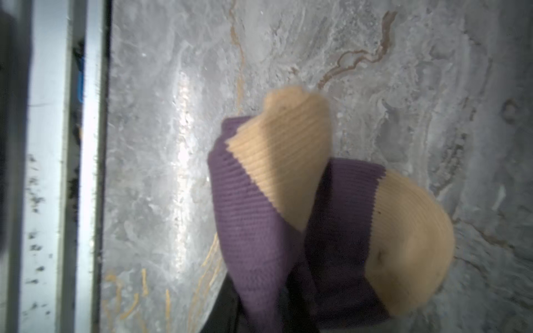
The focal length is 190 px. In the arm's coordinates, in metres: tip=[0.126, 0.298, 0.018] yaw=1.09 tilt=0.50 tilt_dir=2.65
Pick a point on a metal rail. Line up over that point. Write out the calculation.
Metal rail: pixel (57, 173)
Going straight down, the gripper lands at: (255, 254)
Gap right in the picture ≈ -0.111 m
Gap up in the picture ≈ 0.046 m
Picture right, in the arm's axes = (cos(yaw), sin(yaw)) = (cos(1.09), sin(1.09)) = (0.462, 0.887)
Picture up, in the arm's axes = (-sin(yaw), cos(yaw)) = (-0.887, 0.462)
Move = gap right × picture right + gap up × picture up = -0.111 × (0.462, 0.887) + 0.046 × (-0.887, 0.462) = (-0.092, -0.077) m
New position = tip + move = (0.126, 0.298) + (-0.092, -0.077) = (0.034, 0.221) m
Length of the move = √((-0.092)² + (-0.077)²) = 0.120 m
Lined up already (within 0.02 m)? 0.120 ≥ 0.02, so no
